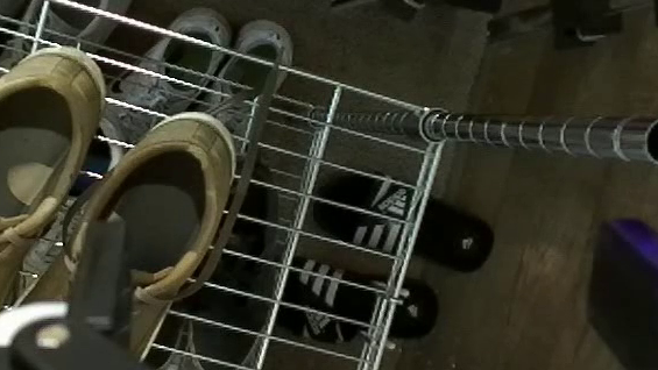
Input: If you stretched a string from pixel (553, 312) straight to pixel (181, 236), how long would it be, in feet?
Output: 3.1 feet
Input: Say the depth of pixel (580, 284). Answer in feet.
Output: 4.7 feet
Input: Along the viewing direction, how far away is pixel (181, 236), in feet?
Output: 2.0 feet
